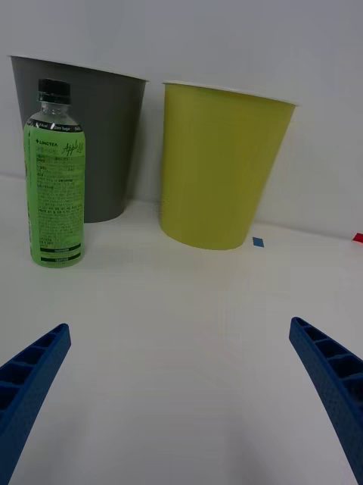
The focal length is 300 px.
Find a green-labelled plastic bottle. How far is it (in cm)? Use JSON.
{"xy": [54, 150], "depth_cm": 29.8}
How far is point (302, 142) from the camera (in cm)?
55.7
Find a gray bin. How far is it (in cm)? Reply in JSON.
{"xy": [109, 114], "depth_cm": 41.6}
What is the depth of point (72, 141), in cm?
30.4
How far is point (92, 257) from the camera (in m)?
0.399
